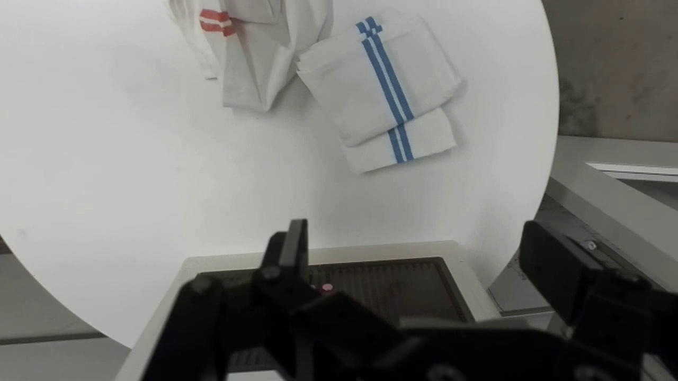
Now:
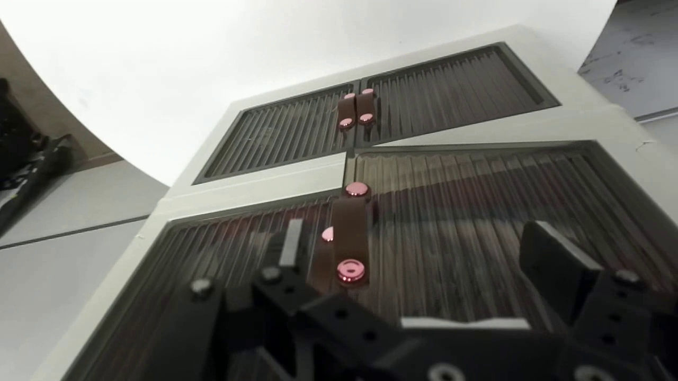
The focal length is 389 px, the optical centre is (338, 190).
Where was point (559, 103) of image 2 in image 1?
hidden
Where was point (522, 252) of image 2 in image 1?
on the gripper
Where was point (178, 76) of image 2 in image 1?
[138, 227]
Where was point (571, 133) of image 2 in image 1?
out of view
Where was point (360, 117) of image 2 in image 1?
hidden
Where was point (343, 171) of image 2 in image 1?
out of view
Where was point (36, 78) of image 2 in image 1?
out of view
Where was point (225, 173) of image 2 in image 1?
hidden
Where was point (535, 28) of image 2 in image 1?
[464, 244]
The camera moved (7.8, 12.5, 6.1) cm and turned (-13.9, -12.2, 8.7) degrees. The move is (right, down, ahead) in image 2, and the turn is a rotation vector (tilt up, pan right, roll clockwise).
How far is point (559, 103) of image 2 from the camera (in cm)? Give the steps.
In image 1: hidden, so can't triangulate
Depth ~ 35.4 cm
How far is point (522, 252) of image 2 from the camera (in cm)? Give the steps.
In image 1: it moves with the camera, so can't triangulate
Depth ~ 16.1 cm
